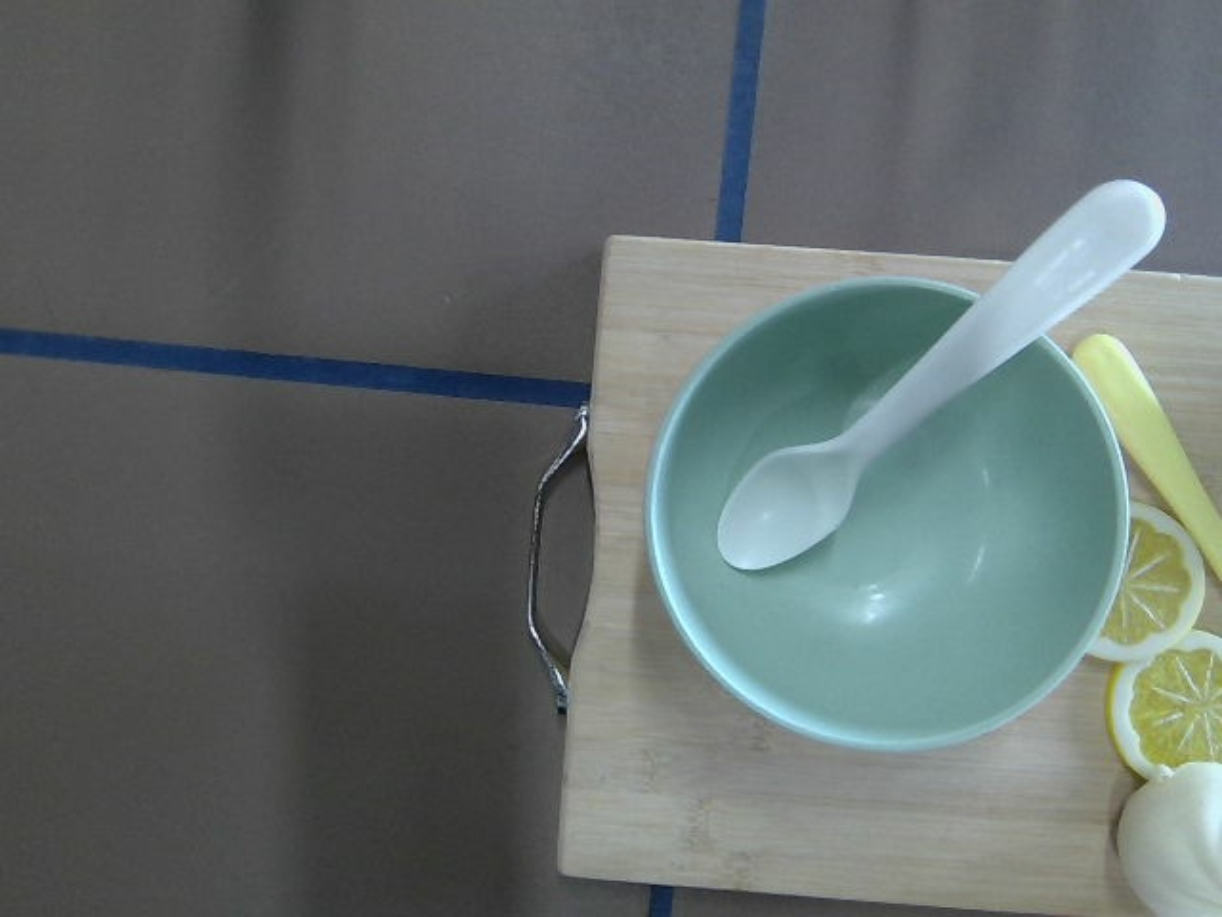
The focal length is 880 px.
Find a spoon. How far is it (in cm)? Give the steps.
Position in the image: (915, 402)
Edge pixels: (722, 556), (1160, 199)
Apparent span = sqrt((1160 - 722)^2 + (556 - 199)^2) = 565 px
Real span ≈ 16.0 cm
Distance = focal length * real span / apparent span = 880 * 16.0 / 565 = 24.9 cm
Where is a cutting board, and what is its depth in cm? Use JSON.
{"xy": [764, 824], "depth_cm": 32.5}
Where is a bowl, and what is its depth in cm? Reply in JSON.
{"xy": [886, 507], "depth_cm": 30.2}
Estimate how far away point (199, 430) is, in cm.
34.3
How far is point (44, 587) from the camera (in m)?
0.34
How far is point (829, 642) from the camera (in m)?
0.29
